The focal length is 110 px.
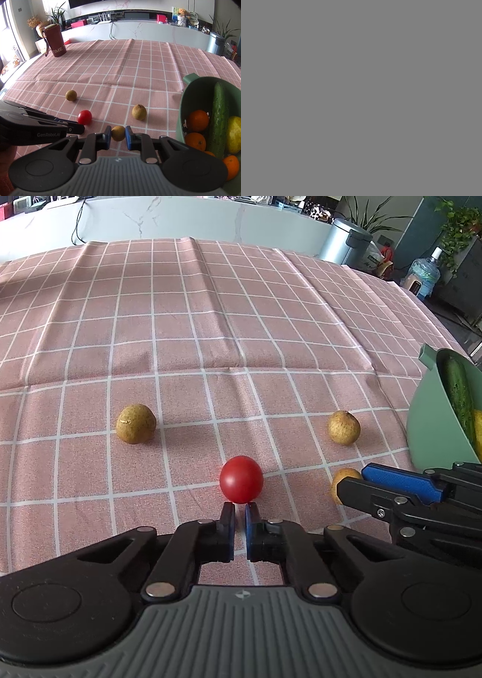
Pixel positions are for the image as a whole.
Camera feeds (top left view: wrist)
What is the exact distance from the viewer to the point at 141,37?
142.5cm

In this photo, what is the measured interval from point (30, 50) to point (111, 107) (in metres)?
2.819

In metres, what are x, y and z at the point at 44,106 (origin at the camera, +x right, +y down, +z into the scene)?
(-0.194, 0.013, 0.247)

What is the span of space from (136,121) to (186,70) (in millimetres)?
232

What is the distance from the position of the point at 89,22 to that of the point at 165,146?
2.092 m

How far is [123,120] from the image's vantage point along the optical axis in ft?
0.669

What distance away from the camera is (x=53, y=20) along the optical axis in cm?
147.2

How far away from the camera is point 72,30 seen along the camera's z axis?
149.2 centimetres

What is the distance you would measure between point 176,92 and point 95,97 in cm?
18.2

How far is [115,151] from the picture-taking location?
0.550ft

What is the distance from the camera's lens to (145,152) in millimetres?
64

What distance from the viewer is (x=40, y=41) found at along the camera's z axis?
1.648m

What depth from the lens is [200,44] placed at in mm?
1204

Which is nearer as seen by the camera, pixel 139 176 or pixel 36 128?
pixel 139 176

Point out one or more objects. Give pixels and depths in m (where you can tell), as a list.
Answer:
- cucumber [218, 117]
- brown cup marked TIME [56, 41]: 0.397 m
- white counter [135, 30]: 1.356 m
- small tan longan [118, 133]: 0.127 m
- green bowl [181, 104]: 0.116 m
- grey bin [215, 43]

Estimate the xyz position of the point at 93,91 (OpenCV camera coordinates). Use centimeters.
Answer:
(-5.9, -2.3, 26.0)

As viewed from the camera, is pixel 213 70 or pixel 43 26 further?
pixel 43 26

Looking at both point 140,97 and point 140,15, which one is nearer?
point 140,97
